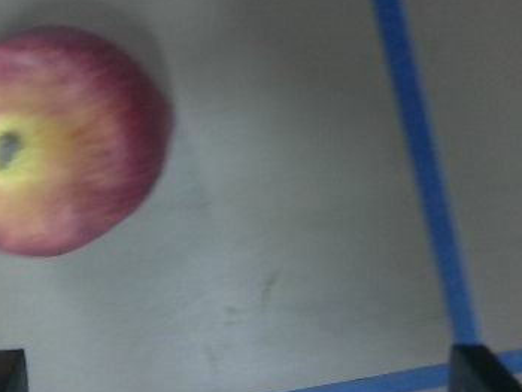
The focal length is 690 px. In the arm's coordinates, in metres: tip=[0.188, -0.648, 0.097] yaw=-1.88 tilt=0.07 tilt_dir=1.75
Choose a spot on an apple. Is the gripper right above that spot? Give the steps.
Apple: pixel (48, 127)
Spot straight below the gripper: (232, 225)
Error right in the image ≈ -0.059 m
Error up in the image ≈ 0.045 m
Image right, in the arm's axes = (cos(yaw), sin(yaw)) = (cos(-1.88), sin(-1.88)) = (-0.304, -0.953)
Image up, in the arm's axes = (-sin(yaw), cos(yaw)) = (0.953, -0.304)
Move = error right × image right + error up × image up = -0.059 × (-0.304, -0.953) + 0.045 × (0.953, -0.304) = (0.061, 0.043) m
Target = tip + move = (0.188, -0.648) + (0.061, 0.043) = (0.249, -0.605) m
Length of the move = √(0.061² + 0.043²) = 0.075 m
Lined up (within 0.02 m)? 0.075 ≥ 0.02, so no
